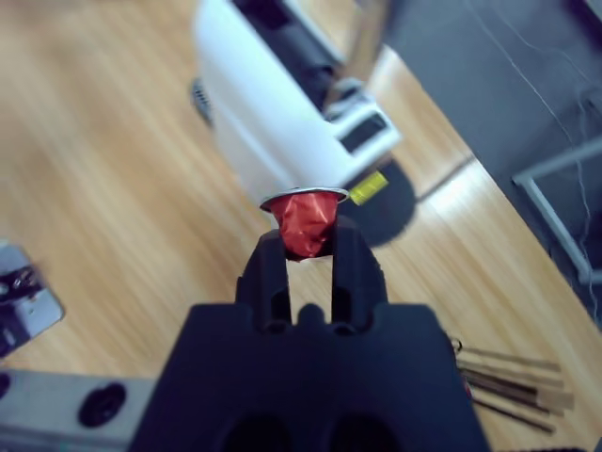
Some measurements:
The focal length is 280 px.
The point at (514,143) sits 167.3 centimeters from the camera.
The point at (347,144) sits 22.3 centimeters from the camera.
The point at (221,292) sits 37.9 centimeters from the camera.
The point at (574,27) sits 218.4 centimeters from the camera.
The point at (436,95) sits 158.6 centimeters from the camera.
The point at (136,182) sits 37.6 centimeters from the camera.
